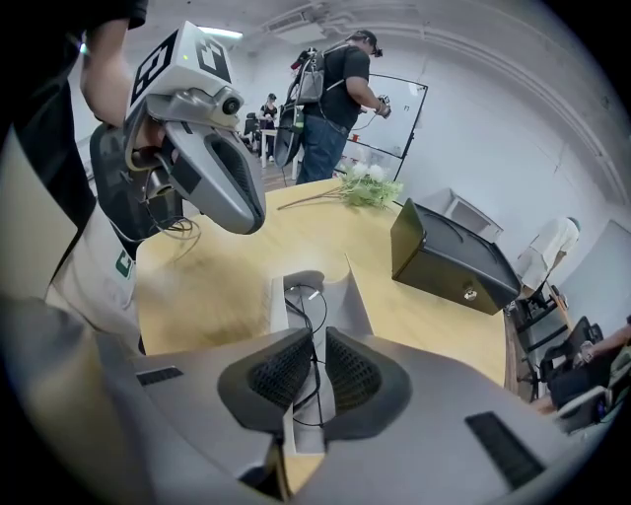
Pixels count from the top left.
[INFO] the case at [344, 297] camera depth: 17.8 cm
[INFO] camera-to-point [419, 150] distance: 177.0 cm
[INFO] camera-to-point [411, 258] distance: 17.6 cm
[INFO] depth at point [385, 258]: 24.1 cm
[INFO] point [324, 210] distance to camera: 32.4 cm
